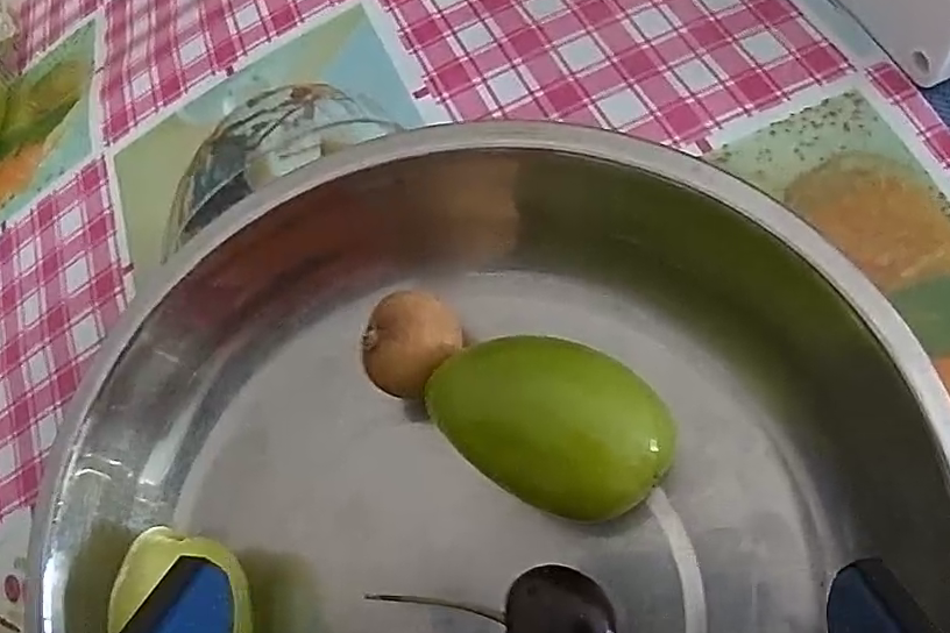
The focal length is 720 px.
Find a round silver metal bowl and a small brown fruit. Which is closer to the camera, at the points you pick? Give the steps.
Round silver metal bowl: pixel (227, 414), depth ≈ 19.1 cm
Small brown fruit: pixel (409, 335), depth ≈ 16.9 cm
Depths: 16.9 < 19.1
Answer: small brown fruit
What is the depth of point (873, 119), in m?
0.189
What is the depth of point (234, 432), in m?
0.191
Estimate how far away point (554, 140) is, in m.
0.166
